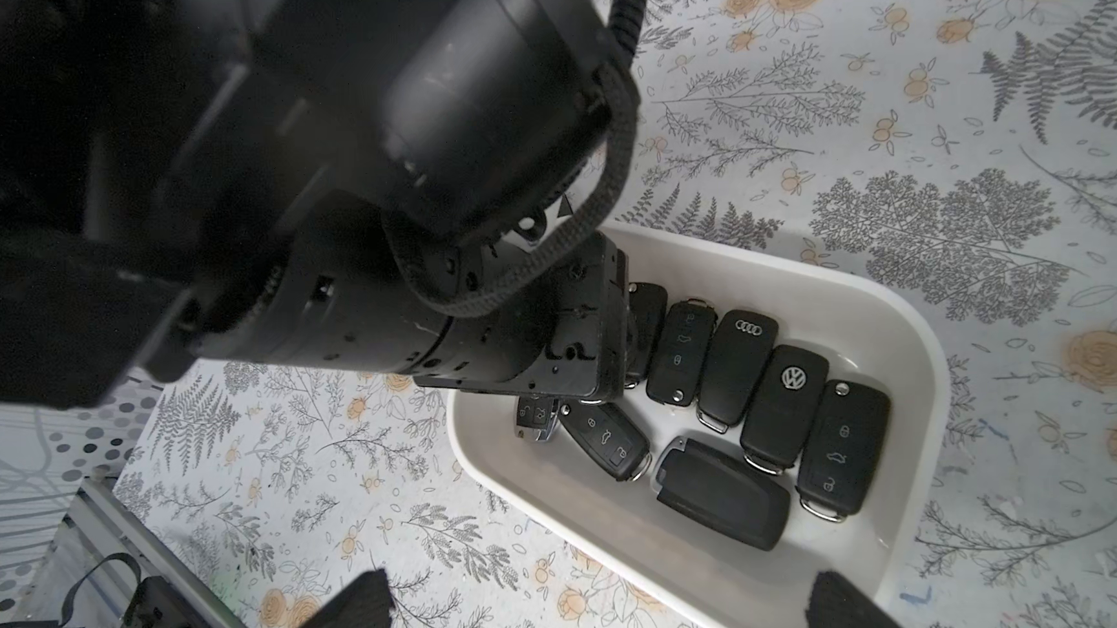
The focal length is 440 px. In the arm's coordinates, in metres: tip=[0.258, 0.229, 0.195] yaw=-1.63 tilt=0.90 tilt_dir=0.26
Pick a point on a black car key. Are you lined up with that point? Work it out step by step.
Black car key: pixel (852, 417)
Spot straight below the gripper: (715, 557)
Error right in the picture ~ 0.079 m
Error up in the picture ~ 0.066 m
Picture right, in the arm's axes = (cos(yaw), sin(yaw)) = (cos(-1.63), sin(-1.63)) = (-0.059, -0.998)
Picture up, in the arm's axes = (-sin(yaw), cos(yaw)) = (0.998, -0.059)
Move = error right * picture right + error up * picture up = 0.079 * (-0.059, -0.998) + 0.066 * (0.998, -0.059) = (0.061, -0.083) m
Goal = tip + move = (0.258, 0.229) + (0.061, -0.083) = (0.319, 0.146) m
Distance to move = sqrt(0.061**2 + (-0.083)**2) = 0.103 m
Lined up (within 0.02 m)? 0.103 >= 0.02, so no
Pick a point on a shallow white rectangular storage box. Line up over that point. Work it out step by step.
Shallow white rectangular storage box: pixel (740, 588)
Spot straight below the gripper: (715, 557)
Error right in the picture ~ 0.013 m
Error up in the picture ~ -0.013 m
Picture right, in the arm's axes = (cos(yaw), sin(yaw)) = (cos(-1.63), sin(-1.63)) = (-0.059, -0.998)
Picture up, in the arm's axes = (-sin(yaw), cos(yaw)) = (0.998, -0.059)
Move = error right * picture right + error up * picture up = 0.013 * (-0.059, -0.998) + (-0.013) * (0.998, -0.059) = (-0.014, -0.012) m
Goal = tip + move = (0.258, 0.229) + (-0.014, -0.012) = (0.244, 0.217) m
Distance to move = sqrt((-0.014)**2 + (-0.012)**2) = 0.018 m
Lined up before the move (within 0.02 m)? 0.018 < 0.02, so yes
